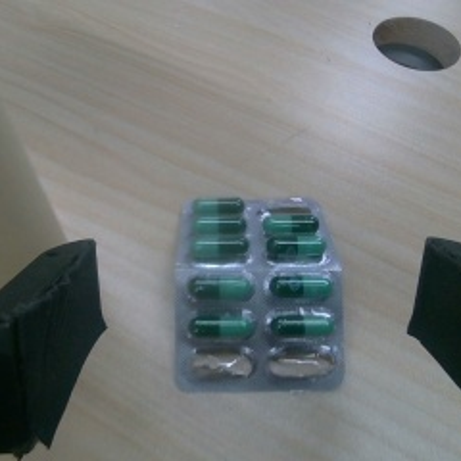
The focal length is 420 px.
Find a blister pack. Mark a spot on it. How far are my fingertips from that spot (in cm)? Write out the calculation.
Where the fingertips would meet: pixel (251, 254), depth ≈ 11.2 cm
Blister pack: pixel (256, 266), depth ≈ 14.8 cm
Forward = object depth − fingertip depth = 14.8 − 11.2 = 3.6 cm
Right of the fingertips ≈ 0.5 cm
Down from the fingertips ≈ 0.6 cm
Total distance = √(forward² + right² + down²) = √(3.6² + 0.5² + 0.6²) = 3.7 cm
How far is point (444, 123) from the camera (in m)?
0.206
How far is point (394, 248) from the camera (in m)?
0.170
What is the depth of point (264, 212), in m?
0.167
